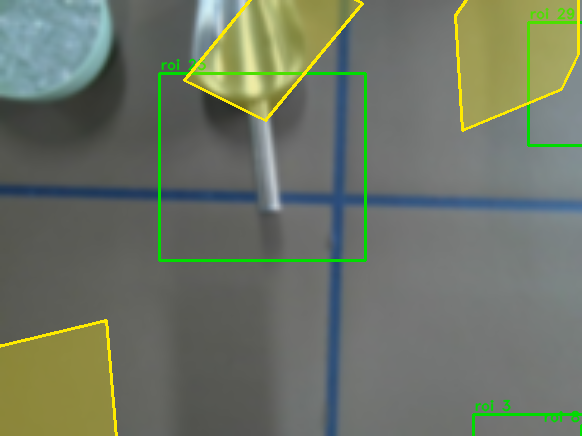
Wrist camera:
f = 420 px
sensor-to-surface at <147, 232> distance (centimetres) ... 39.0
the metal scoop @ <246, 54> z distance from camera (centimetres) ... 37.3
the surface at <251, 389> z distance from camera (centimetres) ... 37.7
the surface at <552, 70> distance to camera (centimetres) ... 38.6
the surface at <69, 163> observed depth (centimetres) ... 39.8
